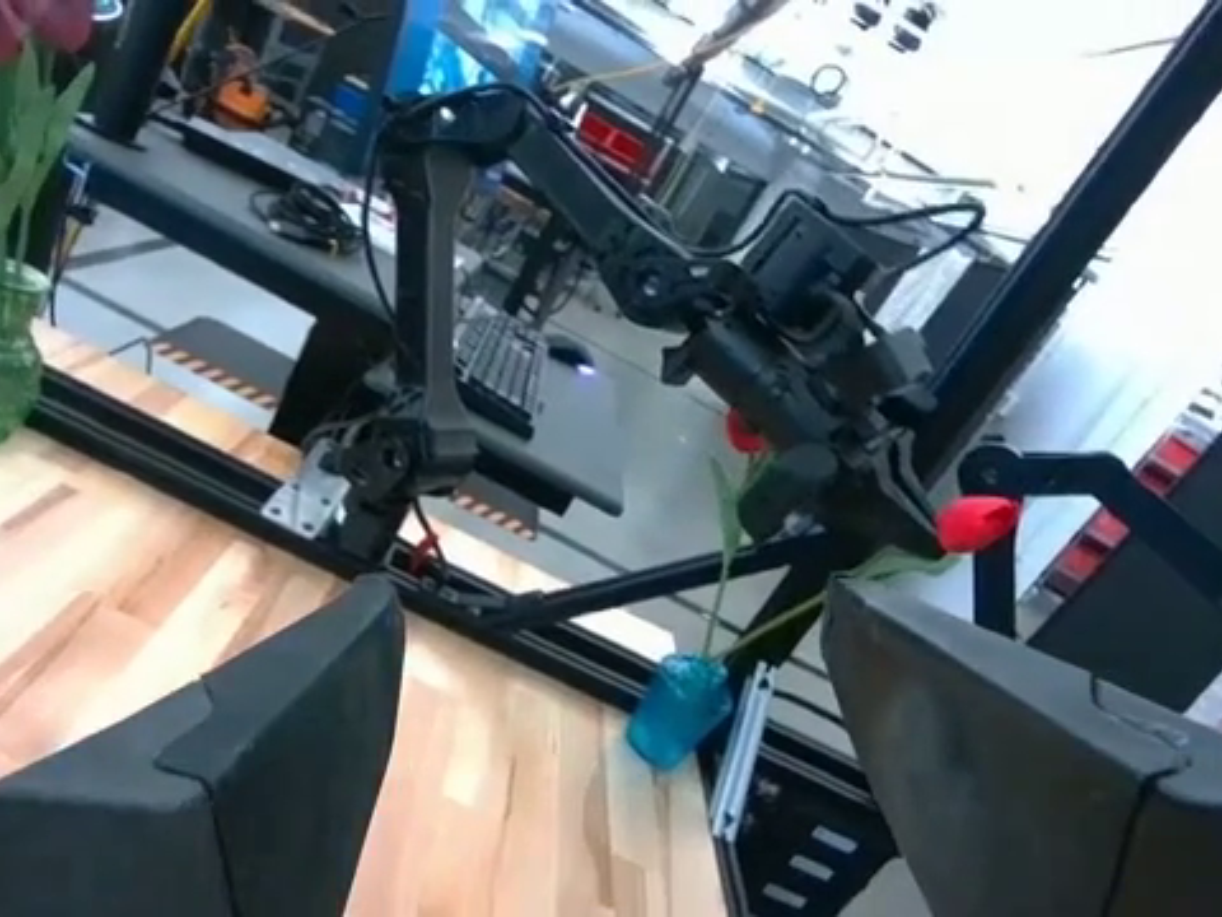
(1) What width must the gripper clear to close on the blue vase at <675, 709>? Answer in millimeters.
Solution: Edge to edge, the blue vase at <675, 709> spans 66 mm.
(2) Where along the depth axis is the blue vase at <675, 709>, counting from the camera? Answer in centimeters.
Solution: Seen from the camera, the blue vase at <675, 709> lies at a depth of 70.4 cm.
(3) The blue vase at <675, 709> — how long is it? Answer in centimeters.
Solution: Along its longest axis, the blue vase at <675, 709> measures 10.9 cm.
